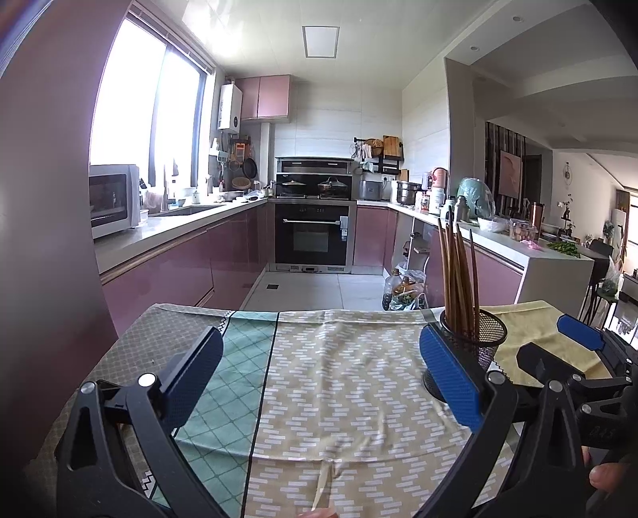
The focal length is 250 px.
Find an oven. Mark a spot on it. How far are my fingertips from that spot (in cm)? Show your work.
Where the fingertips would meet: pixel (320, 322), depth ≈ 13.1 cm
Oven: pixel (313, 232), depth ≈ 249.9 cm
Forward = object depth - fingertip depth = 249.9 - 13.1 = 236.8 cm
Right of the fingertips ≈ -7.8 cm
Down from the fingertips ≈ -29.0 cm
Distance = sqrt(forward^2 + right^2 + down^2) = sqrt(236.8^2 + (-7.8)^2 + (-29.0)^2) = 238.7 cm
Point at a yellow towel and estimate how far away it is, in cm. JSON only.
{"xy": [523, 322], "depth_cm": 37.8}
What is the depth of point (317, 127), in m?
2.664
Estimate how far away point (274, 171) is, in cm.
279.4
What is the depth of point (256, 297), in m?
2.050
